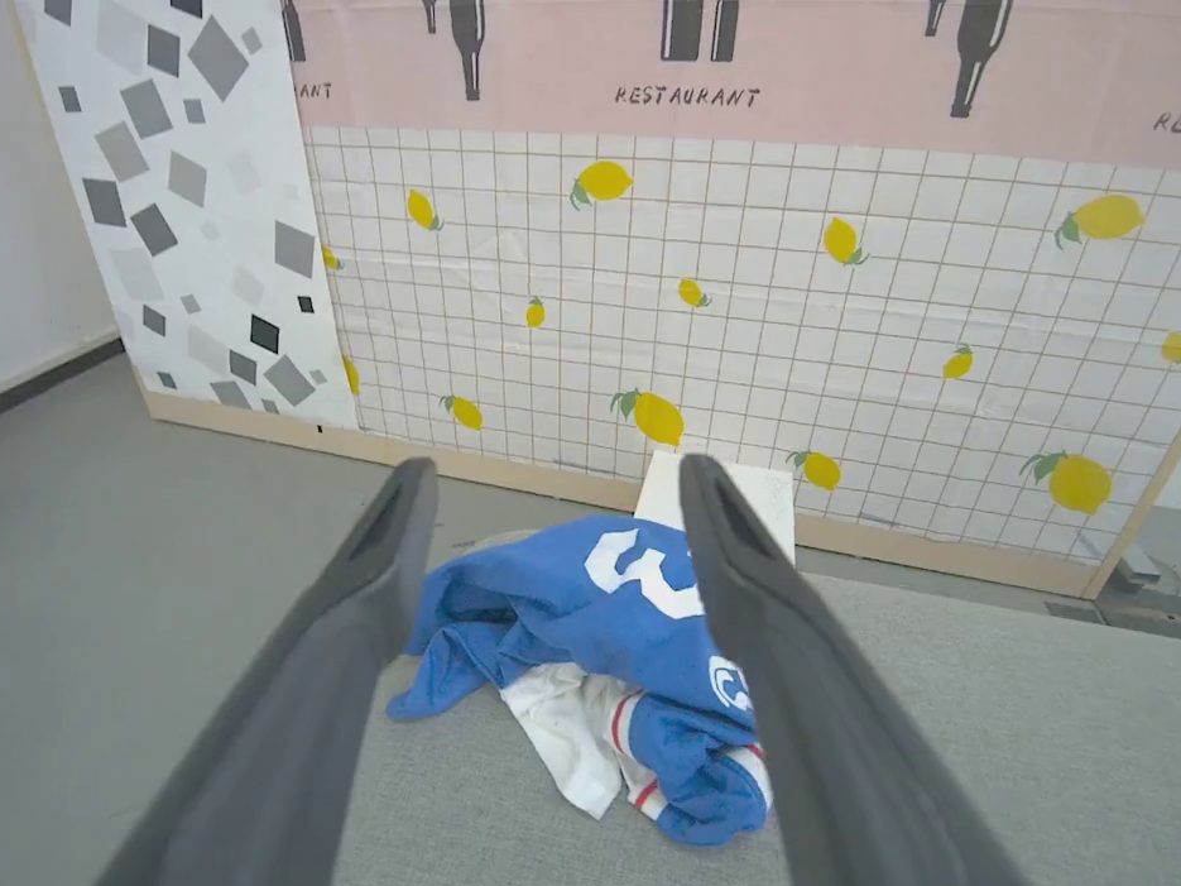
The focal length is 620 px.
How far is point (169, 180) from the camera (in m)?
1.010
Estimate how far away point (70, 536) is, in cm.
107.3
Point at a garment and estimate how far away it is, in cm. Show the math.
Location: (577, 595)
Opposite edges: (564, 794), (652, 522)
Size in pixels = √((652 - 564)² + (794 - 522)²) = 286 px
Physical size ≈ 16.0 cm
Distance = focal length × physical size / size in pixels = 620 × 16.0 / 286 = 34.7 cm
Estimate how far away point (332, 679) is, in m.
0.069
